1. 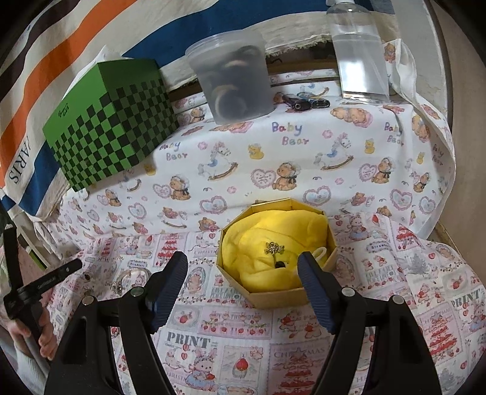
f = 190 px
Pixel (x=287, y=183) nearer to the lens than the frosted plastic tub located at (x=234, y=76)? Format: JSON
{"value": false}
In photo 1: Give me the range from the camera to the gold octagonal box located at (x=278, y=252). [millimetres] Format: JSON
{"value_mm": 200}
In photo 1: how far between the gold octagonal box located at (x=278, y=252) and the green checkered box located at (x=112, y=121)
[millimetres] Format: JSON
{"value_mm": 233}
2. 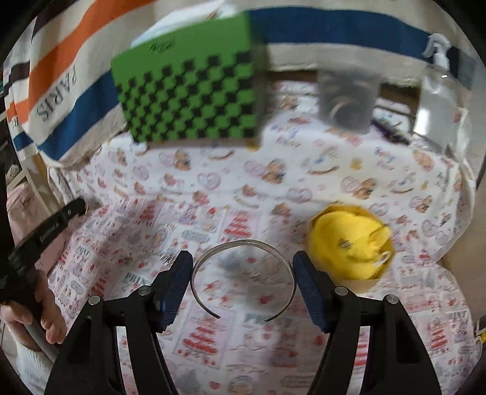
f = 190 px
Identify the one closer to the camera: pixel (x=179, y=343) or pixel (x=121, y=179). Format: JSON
{"value": "pixel (x=179, y=343)"}
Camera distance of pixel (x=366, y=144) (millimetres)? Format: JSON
{"value_mm": 178}
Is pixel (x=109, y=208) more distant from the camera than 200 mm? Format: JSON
{"value": true}
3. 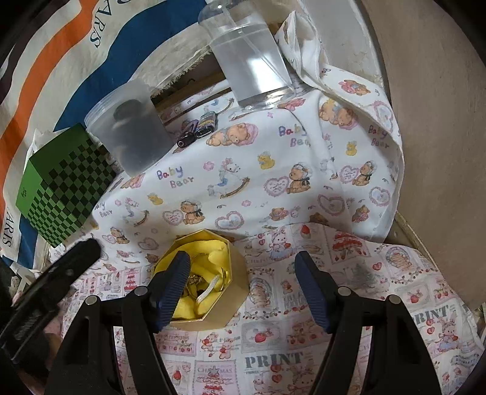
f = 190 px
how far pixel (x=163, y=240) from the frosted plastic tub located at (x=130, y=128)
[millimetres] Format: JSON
{"value_mm": 157}
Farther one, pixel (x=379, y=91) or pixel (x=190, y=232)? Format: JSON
{"value": "pixel (x=190, y=232)"}
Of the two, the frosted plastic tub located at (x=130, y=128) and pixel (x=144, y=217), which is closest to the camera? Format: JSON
{"value": "frosted plastic tub located at (x=130, y=128)"}
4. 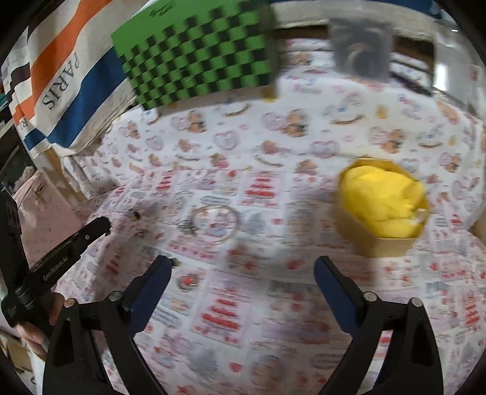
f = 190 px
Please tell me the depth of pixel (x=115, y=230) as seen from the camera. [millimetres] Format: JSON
{"value_mm": 265}
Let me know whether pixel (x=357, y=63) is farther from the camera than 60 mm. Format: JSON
{"value": true}
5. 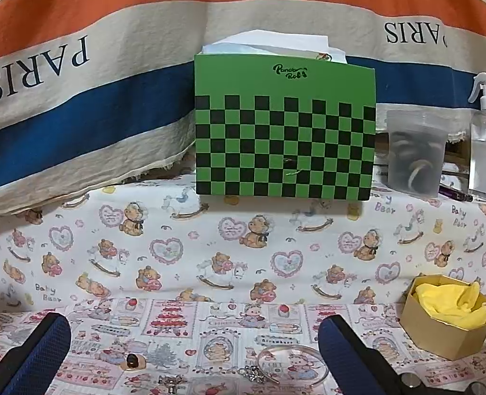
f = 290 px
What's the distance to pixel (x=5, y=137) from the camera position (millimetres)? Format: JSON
{"value_mm": 225}
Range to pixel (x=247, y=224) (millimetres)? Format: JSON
{"value_mm": 302}
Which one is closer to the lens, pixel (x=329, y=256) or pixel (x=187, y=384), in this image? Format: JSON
{"value": "pixel (x=187, y=384)"}
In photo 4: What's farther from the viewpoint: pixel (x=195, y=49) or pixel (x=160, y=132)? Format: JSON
{"value": "pixel (x=160, y=132)"}
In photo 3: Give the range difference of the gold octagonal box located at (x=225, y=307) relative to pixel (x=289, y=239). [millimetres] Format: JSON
{"value_mm": -58}
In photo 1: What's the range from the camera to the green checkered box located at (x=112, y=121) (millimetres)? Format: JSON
{"value_mm": 148}
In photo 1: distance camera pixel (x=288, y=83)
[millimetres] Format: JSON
{"value_mm": 235}
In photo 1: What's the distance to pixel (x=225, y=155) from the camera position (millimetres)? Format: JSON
{"value_mm": 197}
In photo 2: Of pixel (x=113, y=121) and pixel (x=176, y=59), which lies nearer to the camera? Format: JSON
{"value": "pixel (x=176, y=59)"}
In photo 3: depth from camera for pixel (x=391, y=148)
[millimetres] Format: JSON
{"value_mm": 162}
